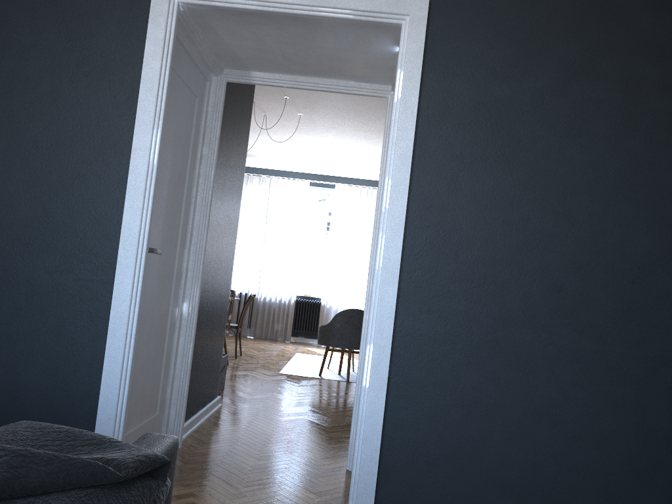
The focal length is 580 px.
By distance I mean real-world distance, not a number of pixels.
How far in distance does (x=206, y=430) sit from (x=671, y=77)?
3.23 metres

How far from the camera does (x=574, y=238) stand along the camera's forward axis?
7.90ft

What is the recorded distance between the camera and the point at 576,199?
2.41 meters

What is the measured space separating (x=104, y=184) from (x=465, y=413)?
1.80m

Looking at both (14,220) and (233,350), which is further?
(233,350)

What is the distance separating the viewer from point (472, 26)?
2.46m

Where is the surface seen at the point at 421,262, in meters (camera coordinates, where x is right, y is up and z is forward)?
(0.36, 0.00, 2.42)

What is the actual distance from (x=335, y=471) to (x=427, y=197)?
1.71 metres

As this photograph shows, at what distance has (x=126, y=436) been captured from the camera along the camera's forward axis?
273 cm

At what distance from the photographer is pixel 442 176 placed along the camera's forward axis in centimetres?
244

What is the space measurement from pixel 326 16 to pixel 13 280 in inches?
68.6

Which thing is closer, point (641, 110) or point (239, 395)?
point (641, 110)

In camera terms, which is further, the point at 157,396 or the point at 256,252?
the point at 256,252

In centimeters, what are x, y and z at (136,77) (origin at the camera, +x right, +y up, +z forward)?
(-85, 79, 250)

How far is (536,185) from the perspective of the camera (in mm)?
2423

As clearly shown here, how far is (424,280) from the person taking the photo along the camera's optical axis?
242 cm

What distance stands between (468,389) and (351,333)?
4078mm

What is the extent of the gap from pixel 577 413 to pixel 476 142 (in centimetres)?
119

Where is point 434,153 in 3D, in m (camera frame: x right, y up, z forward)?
(0.41, 0.45, 2.44)

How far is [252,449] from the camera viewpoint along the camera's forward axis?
11.5 ft

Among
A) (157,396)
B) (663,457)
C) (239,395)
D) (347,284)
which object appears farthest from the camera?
(347,284)

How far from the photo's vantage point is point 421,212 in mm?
2432

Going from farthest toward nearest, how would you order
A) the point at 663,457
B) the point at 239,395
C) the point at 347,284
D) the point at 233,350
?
the point at 347,284
the point at 233,350
the point at 239,395
the point at 663,457
